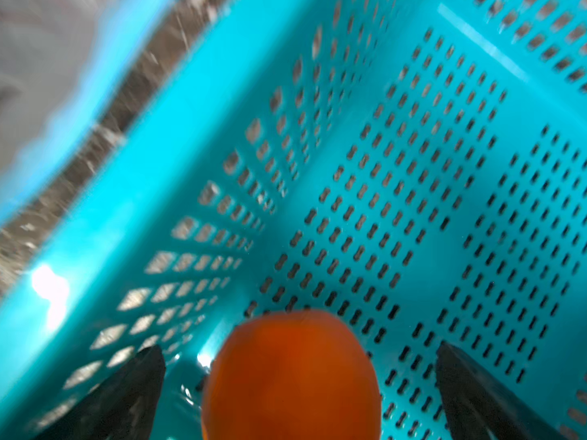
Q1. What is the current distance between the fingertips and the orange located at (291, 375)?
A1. ~5 mm.

